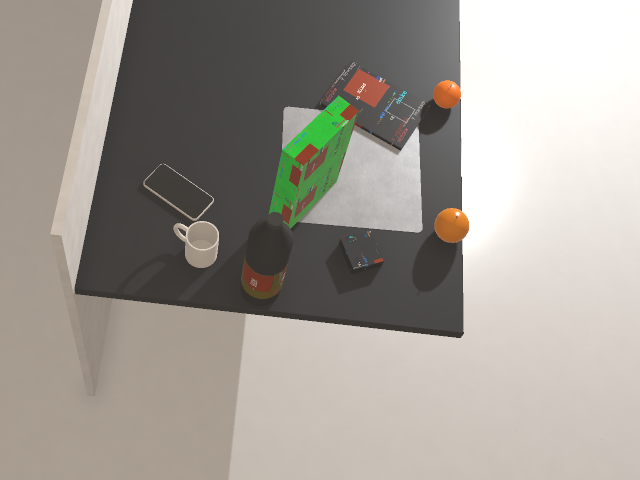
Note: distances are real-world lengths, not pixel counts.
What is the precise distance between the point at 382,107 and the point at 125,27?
64.8cm

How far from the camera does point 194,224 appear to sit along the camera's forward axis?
1961 millimetres

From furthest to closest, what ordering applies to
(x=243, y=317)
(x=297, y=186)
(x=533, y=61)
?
(x=533, y=61) > (x=243, y=317) > (x=297, y=186)

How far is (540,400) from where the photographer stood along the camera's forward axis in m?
2.734

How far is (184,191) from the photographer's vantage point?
2.079 m

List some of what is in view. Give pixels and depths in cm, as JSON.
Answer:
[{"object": "box", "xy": [313, 161], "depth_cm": 187.0}, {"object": "book", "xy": [378, 104], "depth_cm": 226.7}]

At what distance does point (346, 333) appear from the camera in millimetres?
2741

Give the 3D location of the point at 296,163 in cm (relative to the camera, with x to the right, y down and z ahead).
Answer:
(-4.6, -15.1, 183.9)

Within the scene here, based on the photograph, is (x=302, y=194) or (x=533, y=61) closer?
(x=302, y=194)

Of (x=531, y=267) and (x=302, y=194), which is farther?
(x=531, y=267)

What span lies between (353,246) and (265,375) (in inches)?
28.75

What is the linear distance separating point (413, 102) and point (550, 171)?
3.284 ft

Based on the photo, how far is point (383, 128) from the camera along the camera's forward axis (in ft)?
7.337

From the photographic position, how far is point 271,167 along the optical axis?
84.69 inches

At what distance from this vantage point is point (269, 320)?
2724mm

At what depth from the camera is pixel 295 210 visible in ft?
6.597

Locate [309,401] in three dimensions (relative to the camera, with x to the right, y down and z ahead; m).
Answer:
(-0.030, 0.456, 2.629)

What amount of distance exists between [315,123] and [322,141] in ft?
0.145
